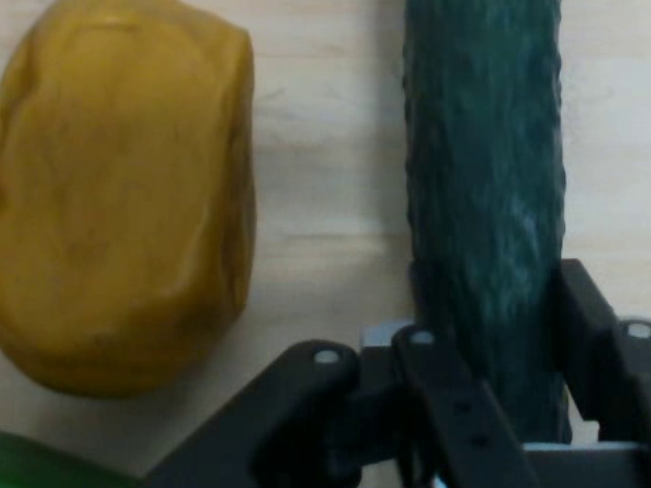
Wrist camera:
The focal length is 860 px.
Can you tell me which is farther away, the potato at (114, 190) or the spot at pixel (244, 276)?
The spot at pixel (244, 276)
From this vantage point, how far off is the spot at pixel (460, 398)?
About 12.3 cm
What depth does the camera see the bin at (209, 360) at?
I can't see the bin here.
